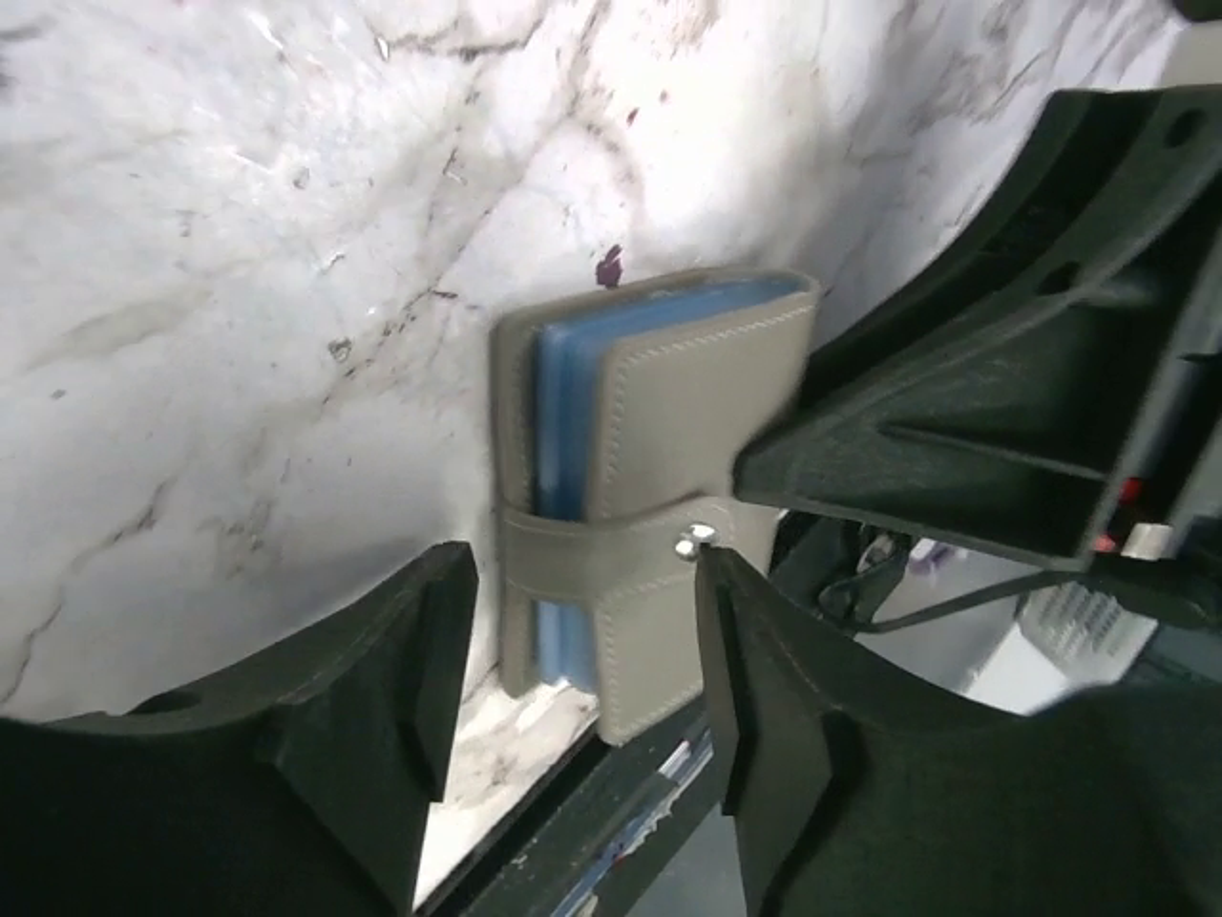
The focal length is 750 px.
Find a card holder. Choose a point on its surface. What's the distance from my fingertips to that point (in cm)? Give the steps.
Where the fingertips would meet: at (583, 562), depth ≈ 14.9 cm
Card holder: at (694, 390), depth ≈ 15.6 cm
Ahead = object depth - fingertip depth = 15.6 - 14.9 = 0.7 cm
Right of the fingertips ≈ 2.3 cm
Down from the fingertips ≈ -3.5 cm
Total distance = √(ahead² + right² + down²) = √(0.7² + 2.3² + (-3.5)²) = 4.2 cm
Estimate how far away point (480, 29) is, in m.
0.12
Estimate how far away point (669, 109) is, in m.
0.15
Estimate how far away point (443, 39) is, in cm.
11.2
